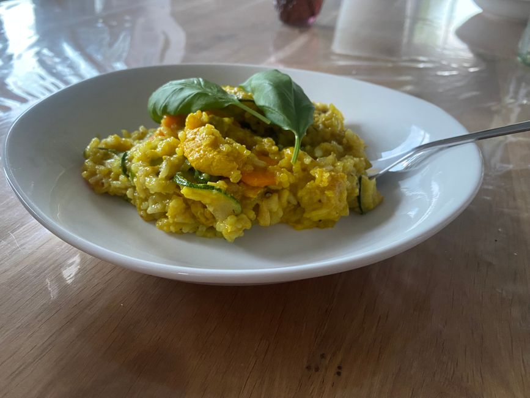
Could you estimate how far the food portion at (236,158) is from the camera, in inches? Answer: 14.1 inches.
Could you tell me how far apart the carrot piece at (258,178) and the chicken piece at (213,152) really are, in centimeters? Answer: 2.7 centimeters.
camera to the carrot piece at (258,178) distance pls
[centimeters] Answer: 36.4 centimeters.
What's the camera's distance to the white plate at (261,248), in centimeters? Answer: 36.3 centimeters.
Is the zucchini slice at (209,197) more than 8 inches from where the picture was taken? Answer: Yes.
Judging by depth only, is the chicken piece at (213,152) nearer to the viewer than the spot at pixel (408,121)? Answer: Yes.
